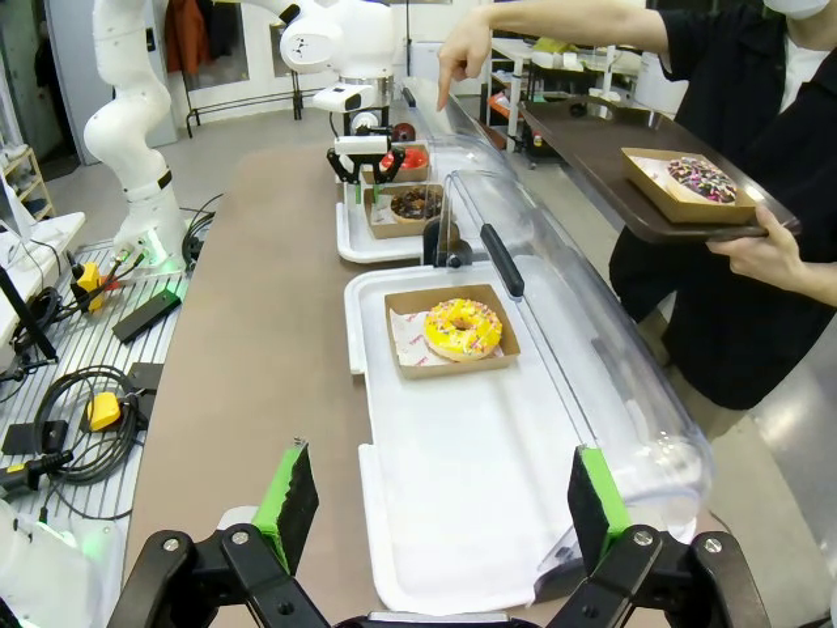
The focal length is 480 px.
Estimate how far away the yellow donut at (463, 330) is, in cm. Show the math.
Real size ≈ 9.1 cm
Opposite edges: (424, 329), (501, 329)
Size in the image = 501 − 424 = 77 px
Distance from the camera = focal length × real size ÷ size in the image = 480 × 9.1 ÷ 77 = 56.7 cm
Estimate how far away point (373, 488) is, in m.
0.418
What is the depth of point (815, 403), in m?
1.563
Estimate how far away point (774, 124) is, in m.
0.435
